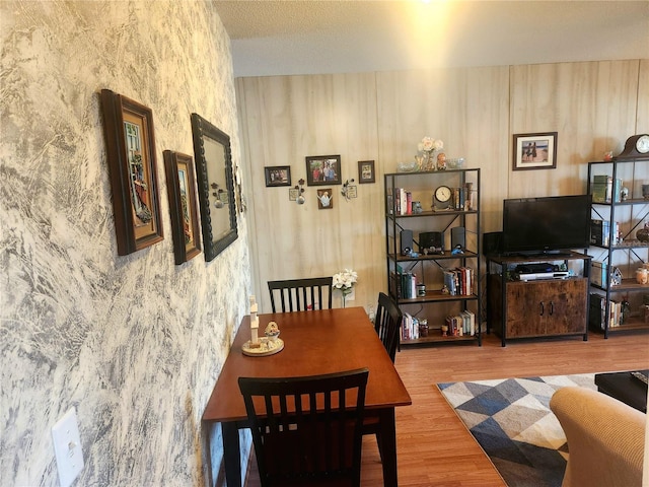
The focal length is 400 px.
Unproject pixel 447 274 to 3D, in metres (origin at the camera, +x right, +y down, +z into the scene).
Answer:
(1.25, 0.31, 4.04)

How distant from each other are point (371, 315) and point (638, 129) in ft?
10.9

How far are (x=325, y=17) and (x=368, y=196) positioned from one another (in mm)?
1808

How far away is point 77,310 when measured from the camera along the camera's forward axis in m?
0.77

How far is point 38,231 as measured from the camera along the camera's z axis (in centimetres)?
67

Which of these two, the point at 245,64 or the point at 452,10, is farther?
the point at 245,64

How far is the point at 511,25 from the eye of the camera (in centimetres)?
295

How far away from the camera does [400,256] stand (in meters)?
3.94

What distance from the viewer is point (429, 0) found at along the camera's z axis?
241cm

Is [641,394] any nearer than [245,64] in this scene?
Yes

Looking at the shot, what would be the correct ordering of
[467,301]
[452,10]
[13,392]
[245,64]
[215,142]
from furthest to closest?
1. [467,301]
2. [245,64]
3. [452,10]
4. [215,142]
5. [13,392]

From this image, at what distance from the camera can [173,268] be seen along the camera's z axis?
4.46 feet

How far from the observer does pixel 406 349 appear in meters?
3.98

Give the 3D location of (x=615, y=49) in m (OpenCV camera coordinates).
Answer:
(2.64, -1.76, 3.62)

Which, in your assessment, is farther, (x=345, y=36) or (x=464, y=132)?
(x=464, y=132)

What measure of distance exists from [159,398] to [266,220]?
9.92 ft

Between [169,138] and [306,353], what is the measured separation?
1221mm

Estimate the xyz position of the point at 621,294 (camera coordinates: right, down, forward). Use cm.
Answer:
(316, 55, 425)

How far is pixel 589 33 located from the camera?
10.5 feet

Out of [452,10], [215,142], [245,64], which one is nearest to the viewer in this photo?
[215,142]

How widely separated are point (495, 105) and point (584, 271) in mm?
1881

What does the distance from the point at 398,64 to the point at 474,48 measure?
0.68 metres

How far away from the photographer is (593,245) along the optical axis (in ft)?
13.1
